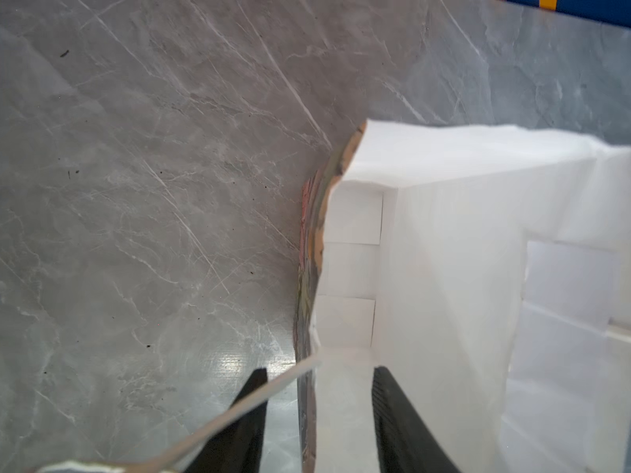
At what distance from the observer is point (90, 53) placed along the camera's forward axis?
31.7cm

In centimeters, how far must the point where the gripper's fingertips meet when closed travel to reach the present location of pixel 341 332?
28.7

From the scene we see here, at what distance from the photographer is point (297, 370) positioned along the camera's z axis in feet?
0.245

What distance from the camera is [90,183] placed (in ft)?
1.079

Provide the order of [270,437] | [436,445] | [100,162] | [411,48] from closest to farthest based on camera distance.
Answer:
1. [436,445]
2. [100,162]
3. [411,48]
4. [270,437]

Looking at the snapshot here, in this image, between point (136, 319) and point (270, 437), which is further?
point (270, 437)

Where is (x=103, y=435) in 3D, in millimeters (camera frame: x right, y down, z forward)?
(-274, 242, 355)

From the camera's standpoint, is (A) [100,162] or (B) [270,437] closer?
(A) [100,162]

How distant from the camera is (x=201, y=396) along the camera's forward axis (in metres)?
0.363

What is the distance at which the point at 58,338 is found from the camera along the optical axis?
340 mm

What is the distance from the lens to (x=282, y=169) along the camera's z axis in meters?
0.349

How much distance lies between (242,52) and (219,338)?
1.139ft

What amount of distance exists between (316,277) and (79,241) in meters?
0.383

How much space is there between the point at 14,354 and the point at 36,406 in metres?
0.067

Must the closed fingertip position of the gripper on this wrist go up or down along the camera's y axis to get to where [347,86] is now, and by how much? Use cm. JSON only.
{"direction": "up", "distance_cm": 23.5}

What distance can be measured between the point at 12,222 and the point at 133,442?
0.977ft

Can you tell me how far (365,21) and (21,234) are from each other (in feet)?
1.625

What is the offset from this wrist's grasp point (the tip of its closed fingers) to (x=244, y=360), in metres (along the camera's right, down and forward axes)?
(-0.097, 0.108, 0.269)

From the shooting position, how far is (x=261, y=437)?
9.1 centimetres

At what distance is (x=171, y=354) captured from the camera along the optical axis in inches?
13.95

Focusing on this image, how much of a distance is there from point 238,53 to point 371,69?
174mm

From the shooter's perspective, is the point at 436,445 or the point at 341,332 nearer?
the point at 436,445

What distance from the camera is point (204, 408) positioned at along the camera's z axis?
364mm

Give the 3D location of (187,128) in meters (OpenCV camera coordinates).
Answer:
(-0.159, -0.126, 0.334)

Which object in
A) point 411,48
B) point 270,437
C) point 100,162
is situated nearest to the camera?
point 100,162

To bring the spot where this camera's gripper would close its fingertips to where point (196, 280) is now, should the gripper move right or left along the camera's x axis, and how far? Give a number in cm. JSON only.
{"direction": "left", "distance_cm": 15.6}

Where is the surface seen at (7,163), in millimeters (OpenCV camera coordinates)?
(-361, -81, 319)
